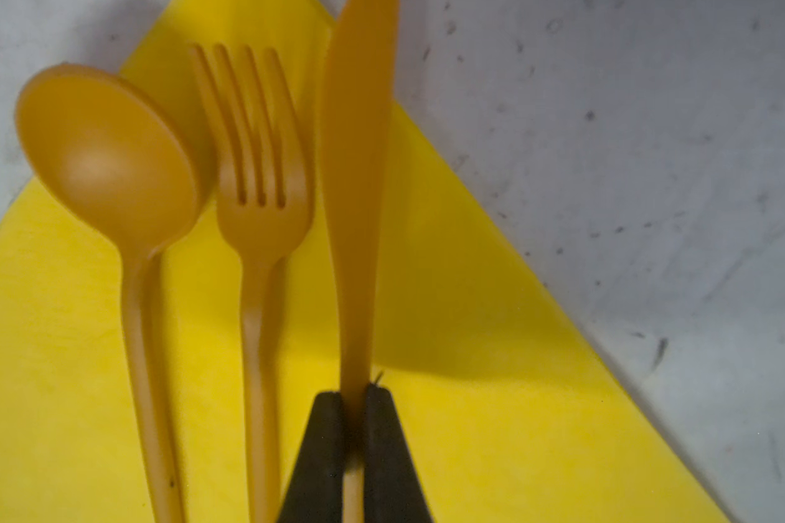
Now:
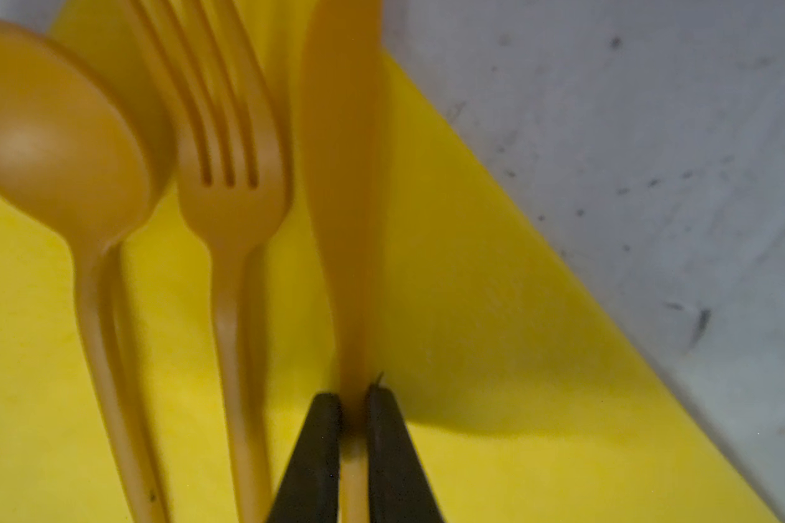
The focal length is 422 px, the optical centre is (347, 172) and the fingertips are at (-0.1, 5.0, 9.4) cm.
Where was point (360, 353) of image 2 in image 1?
[361, 356]
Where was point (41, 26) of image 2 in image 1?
[117, 70]
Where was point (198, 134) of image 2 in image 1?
[238, 162]
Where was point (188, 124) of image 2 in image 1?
[231, 154]
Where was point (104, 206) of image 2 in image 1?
[153, 219]
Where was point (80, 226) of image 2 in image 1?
[130, 235]
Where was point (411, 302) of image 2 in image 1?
[414, 318]
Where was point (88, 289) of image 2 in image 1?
[134, 289]
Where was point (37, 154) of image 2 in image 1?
[103, 174]
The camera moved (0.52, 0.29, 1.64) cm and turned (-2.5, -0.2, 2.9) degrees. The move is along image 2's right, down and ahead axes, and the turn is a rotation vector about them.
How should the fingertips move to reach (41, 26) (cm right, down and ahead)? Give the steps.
In image 1: (117, 70)
Lens distortion: small
With the camera's turn undone = (117, 70) rotated by (2.5, 0.2, -2.9) degrees = (111, 62)
Disparity in x = 111 − 41 = 70 px
Pixels from centre = 111 − 347 = -236 px
Depth = (focal length × move right − pixels from centre × move ahead) ÷ disparity = (422 × 0.52 − (-236) × 1.64) ÷ 70 = (219.44 − (-387.04)) ÷ 70 = 606.48 ÷ 70 = 8.7 cm
Right of the camera ≈ -6.3 cm
Down from the camera ≈ -2.8 cm
Offset = (right, down, depth) − fingertips = (-6.3, -2.8, 8.7) − (-0.1, 5.0, 9.4) = (-6.2, -7.8, -0.7) cm
Between the fingers? no
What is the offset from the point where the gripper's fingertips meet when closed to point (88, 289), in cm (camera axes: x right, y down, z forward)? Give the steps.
In image 1: (134, 289)
Lens distortion: small
With the camera's turn undone = (134, 289) rotated by (2.5, 0.2, -2.9) degrees = (144, 280)
Disparity in x = 144 − 88 = 56 px
Pixels from centre = 144 − 347 = -203 px
Depth = (focal length × move right − pixels from centre × move ahead) ÷ disparity = (422 × 0.52 − (-203) × 1.64) ÷ 56 = (219.44 − (-332.92)) ÷ 56 = 552.36 ÷ 56 = 9.9 cm
Right of the camera = (x − centre x) × depth ÷ focal length = (88 − 347) × 9.9 ÷ 422 = -6.1 cm
Down from the camera = (y − centre y) × depth ÷ focal length = (289 − 172) × 9.9 ÷ 422 = 2.7 cm
Offset = (right, down, depth) − fingertips = (-6.1, 2.7, 9.9) − (-0.1, 5.0, 9.4) = (-6.0, -2.3, 0.5) cm
Between the fingers? no
